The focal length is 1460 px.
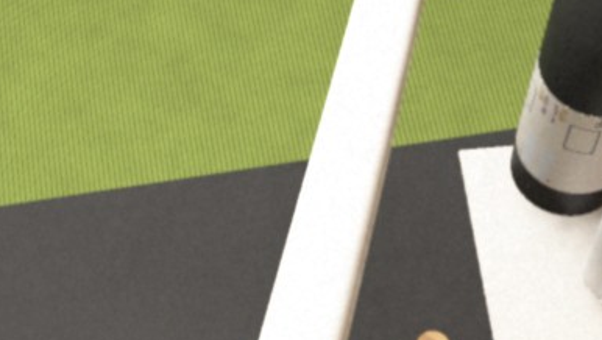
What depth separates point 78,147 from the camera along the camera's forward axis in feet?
7.207

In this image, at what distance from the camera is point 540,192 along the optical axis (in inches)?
45.99

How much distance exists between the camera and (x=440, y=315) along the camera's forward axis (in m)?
1.147

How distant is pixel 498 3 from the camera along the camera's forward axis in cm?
232.6

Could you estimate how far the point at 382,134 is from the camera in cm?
82.8

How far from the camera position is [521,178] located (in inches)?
46.42

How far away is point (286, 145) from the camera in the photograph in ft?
7.221

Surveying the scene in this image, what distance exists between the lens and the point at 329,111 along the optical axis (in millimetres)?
840

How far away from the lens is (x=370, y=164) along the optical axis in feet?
2.643
